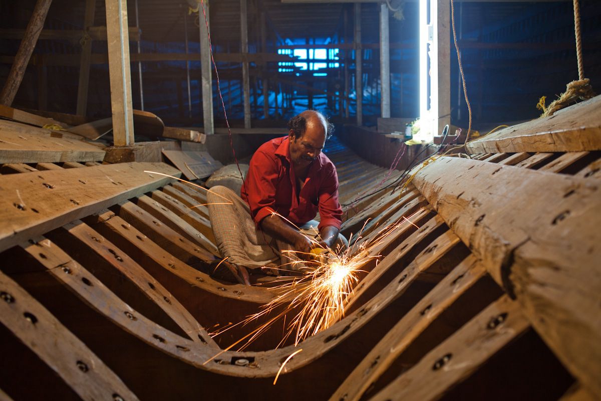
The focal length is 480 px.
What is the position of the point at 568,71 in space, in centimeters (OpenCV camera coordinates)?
(705, -338, 1262)

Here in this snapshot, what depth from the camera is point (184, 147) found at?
7.46 metres

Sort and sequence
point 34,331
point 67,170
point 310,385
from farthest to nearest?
point 67,170 > point 310,385 > point 34,331

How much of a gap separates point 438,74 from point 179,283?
12.4 ft

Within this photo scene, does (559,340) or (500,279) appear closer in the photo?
(559,340)

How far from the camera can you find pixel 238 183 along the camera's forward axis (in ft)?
21.8

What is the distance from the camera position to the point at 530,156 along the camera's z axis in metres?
2.39

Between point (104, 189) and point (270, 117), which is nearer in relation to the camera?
point (104, 189)

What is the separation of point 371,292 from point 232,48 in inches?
772

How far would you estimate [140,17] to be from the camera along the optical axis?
634 inches

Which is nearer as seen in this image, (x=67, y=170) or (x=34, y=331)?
(x=34, y=331)

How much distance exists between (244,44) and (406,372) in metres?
11.2

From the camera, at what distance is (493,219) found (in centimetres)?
139

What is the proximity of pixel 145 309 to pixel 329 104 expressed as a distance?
57.3 feet

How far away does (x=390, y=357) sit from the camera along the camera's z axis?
138cm

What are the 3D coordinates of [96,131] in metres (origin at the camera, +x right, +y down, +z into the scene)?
(-2.34, -0.80, 5.51)

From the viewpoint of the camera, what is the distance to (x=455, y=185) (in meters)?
2.31

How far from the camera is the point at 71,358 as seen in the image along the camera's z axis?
1520 millimetres

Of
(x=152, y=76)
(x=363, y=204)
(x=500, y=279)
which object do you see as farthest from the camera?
(x=152, y=76)

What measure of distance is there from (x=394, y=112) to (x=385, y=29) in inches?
321

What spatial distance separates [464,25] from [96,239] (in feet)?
62.2

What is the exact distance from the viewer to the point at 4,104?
597 cm

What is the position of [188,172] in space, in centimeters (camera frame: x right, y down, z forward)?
(-149, -37, 636)
